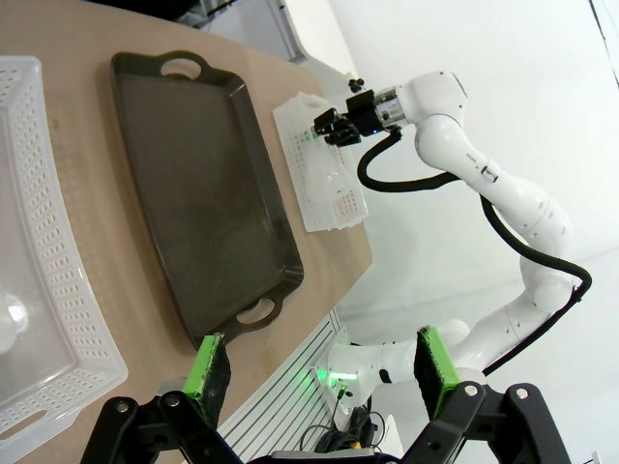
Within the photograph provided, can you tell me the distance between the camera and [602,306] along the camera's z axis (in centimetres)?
125.9

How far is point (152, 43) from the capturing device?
42.6 cm

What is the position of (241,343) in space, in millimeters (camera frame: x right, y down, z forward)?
(-97, 154, 483)

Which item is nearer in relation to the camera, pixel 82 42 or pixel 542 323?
pixel 82 42

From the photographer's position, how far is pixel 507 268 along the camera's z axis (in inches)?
61.48

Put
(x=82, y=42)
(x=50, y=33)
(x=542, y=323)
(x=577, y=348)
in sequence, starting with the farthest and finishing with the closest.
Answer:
(x=577, y=348)
(x=542, y=323)
(x=82, y=42)
(x=50, y=33)

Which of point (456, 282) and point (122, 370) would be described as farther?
point (456, 282)

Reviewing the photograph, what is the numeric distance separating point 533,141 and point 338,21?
1.033 metres

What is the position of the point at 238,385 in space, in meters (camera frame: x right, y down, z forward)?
(-0.099, 0.209, 0.458)

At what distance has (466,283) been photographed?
1.677 meters

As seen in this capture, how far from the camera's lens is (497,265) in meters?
1.579

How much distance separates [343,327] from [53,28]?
1097mm

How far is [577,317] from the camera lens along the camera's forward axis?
132.8 centimetres

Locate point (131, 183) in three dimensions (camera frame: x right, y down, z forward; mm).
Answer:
(-208, -63, 372)

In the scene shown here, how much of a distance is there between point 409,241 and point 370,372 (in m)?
0.901

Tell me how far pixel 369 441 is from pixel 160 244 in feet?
3.238

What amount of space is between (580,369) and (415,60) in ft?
5.638

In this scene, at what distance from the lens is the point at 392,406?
157.4 centimetres

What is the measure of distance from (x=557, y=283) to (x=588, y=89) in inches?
48.69

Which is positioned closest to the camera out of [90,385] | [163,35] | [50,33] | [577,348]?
[90,385]

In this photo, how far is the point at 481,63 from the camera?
1253 mm

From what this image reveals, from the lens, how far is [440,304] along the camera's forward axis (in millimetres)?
1778

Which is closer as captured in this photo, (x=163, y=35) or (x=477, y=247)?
(x=163, y=35)
